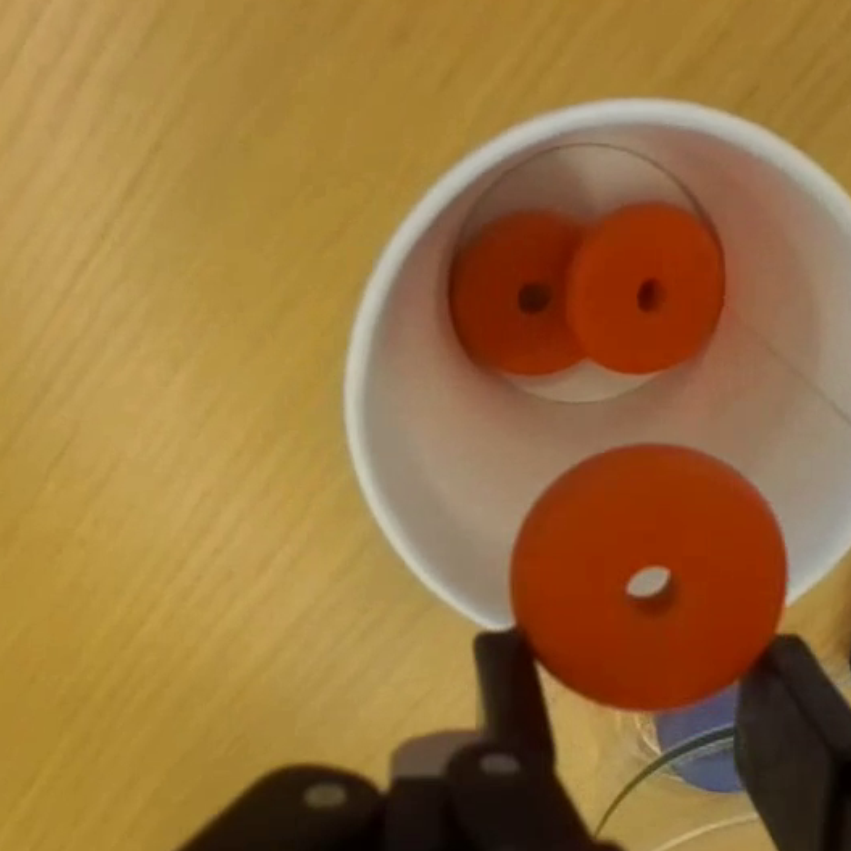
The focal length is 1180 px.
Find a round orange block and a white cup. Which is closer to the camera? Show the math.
Round orange block: at (642, 637), depth ≈ 16.3 cm
White cup: at (785, 400), depth ≈ 22.3 cm
Comparison: 16.3 < 22.3
Answer: round orange block
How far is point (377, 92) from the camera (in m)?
0.27
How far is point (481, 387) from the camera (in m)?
0.27
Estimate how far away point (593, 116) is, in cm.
16.4
